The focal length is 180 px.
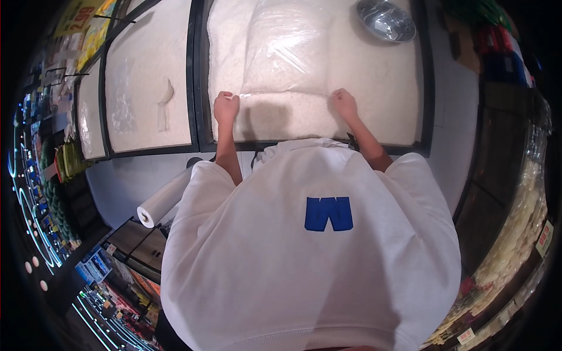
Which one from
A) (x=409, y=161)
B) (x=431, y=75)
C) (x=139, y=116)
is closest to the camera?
(x=409, y=161)

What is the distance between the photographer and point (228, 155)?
0.417 meters

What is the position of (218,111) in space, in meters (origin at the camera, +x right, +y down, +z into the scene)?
(-0.178, -0.176, 0.435)

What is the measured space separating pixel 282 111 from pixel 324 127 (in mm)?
146

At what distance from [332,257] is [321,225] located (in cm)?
3.8

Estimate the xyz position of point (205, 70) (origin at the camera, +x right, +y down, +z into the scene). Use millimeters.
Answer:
(-269, -363, 486)

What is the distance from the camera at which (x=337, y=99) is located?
0.475m

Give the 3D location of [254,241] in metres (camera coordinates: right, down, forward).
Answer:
(-0.031, 0.065, 0.172)

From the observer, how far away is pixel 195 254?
0.159 m

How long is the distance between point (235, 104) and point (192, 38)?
32.8 cm

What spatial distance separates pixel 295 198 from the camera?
21.4cm

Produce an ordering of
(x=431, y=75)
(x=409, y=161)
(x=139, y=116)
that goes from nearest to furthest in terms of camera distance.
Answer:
(x=409, y=161), (x=431, y=75), (x=139, y=116)

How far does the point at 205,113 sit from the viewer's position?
0.532 metres

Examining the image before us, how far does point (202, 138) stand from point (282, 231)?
1.605 ft

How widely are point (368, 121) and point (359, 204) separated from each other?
448mm

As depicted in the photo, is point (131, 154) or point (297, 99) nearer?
point (297, 99)

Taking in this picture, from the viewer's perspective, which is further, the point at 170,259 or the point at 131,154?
the point at 131,154

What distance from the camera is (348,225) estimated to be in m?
0.179

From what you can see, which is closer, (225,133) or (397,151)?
(225,133)

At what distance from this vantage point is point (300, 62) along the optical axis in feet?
1.385

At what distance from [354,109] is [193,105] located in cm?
50.2

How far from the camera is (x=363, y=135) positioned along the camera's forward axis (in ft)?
1.332

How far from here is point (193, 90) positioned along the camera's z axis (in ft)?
1.595
